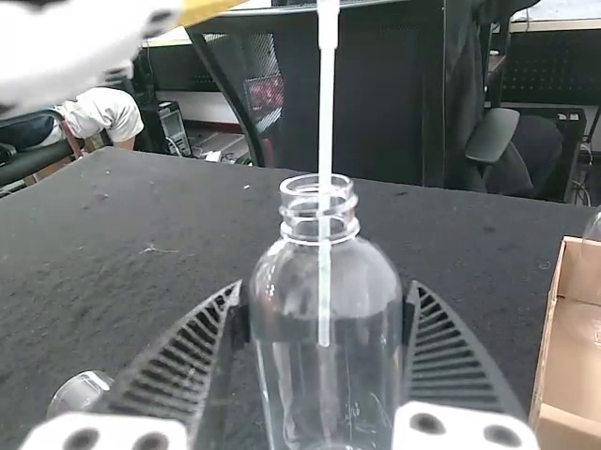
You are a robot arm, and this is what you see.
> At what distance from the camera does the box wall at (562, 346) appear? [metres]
0.29 m
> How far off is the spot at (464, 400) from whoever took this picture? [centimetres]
9 cm
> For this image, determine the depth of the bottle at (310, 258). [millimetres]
130 mm
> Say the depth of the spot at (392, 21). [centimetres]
58 cm
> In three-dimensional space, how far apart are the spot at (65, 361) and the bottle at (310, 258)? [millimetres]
309 mm
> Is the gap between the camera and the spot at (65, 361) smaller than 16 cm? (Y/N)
N
